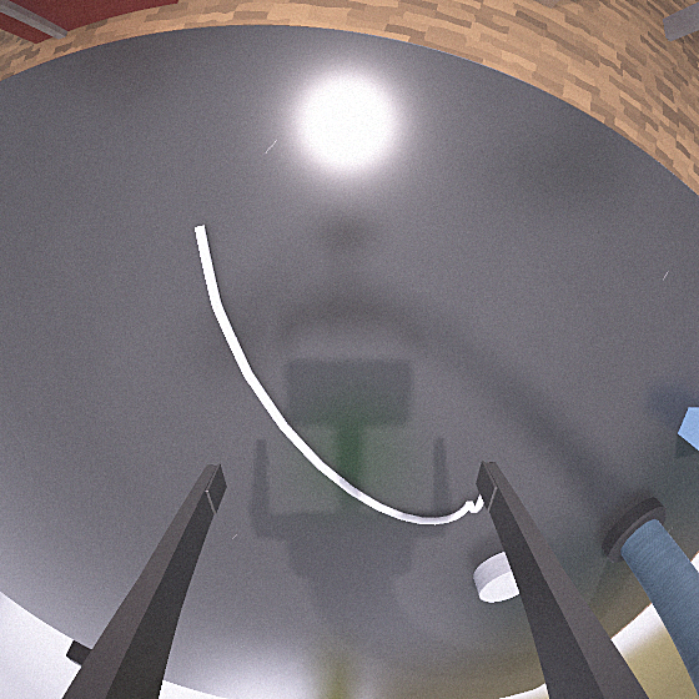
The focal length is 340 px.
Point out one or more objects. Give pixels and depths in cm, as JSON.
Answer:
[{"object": "cylinder", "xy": [496, 579], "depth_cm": 23.6}]

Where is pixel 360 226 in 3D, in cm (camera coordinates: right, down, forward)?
(0.6, -6.4, 17.0)

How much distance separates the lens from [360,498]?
22.2cm

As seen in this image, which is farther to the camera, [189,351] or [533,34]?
[533,34]

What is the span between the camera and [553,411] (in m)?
0.208

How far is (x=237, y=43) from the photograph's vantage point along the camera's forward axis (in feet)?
0.430

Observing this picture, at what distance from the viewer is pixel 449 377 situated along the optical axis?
0.198m

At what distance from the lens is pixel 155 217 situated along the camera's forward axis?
165 millimetres

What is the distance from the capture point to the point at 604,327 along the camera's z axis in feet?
0.615

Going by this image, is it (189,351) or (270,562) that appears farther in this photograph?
(270,562)

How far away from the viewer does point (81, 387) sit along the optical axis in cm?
20.1

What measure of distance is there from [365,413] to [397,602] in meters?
0.237

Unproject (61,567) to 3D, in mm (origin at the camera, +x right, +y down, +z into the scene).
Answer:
(-424, 321, 301)

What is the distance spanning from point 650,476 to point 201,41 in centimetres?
51.8

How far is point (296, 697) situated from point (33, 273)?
841 mm

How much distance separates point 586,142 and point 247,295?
22.7cm

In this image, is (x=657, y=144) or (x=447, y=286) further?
(x=657, y=144)

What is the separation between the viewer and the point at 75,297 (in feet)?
0.586
